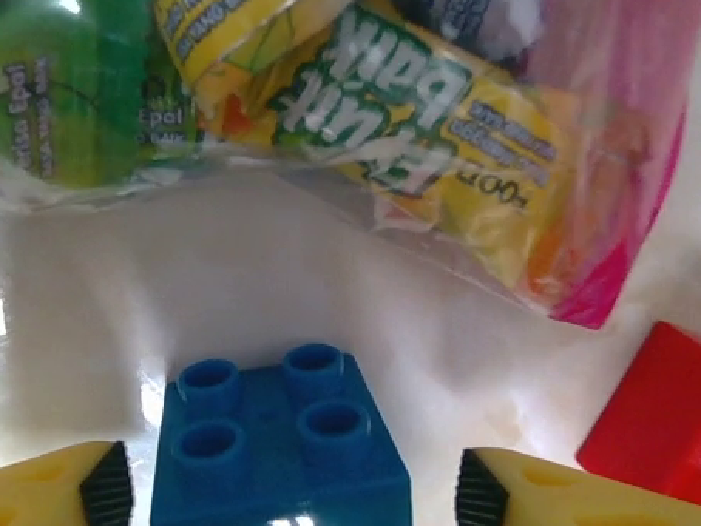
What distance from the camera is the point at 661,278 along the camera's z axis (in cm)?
11.3

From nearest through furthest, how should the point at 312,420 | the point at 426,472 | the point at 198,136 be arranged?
the point at 198,136, the point at 312,420, the point at 426,472

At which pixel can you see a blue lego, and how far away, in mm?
(277, 480), 78 mm

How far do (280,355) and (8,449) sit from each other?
48mm

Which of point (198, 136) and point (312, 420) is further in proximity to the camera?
point (312, 420)

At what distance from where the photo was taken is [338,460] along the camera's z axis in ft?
0.26

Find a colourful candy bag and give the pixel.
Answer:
(315, 48)

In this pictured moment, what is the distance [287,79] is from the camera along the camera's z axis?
0.06 m

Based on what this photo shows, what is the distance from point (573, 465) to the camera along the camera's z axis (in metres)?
0.12

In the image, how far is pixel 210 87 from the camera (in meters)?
0.06

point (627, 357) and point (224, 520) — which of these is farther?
point (627, 357)

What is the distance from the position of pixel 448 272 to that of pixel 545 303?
0.02 metres

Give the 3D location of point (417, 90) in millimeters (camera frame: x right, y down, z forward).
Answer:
(7, -18, 65)

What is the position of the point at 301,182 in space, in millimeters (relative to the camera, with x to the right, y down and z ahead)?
(-7, -12, 92)

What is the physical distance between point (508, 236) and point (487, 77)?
0.02 meters

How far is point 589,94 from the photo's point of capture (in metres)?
0.07

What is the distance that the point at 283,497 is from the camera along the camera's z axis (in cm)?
7.5

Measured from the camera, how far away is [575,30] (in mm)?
67
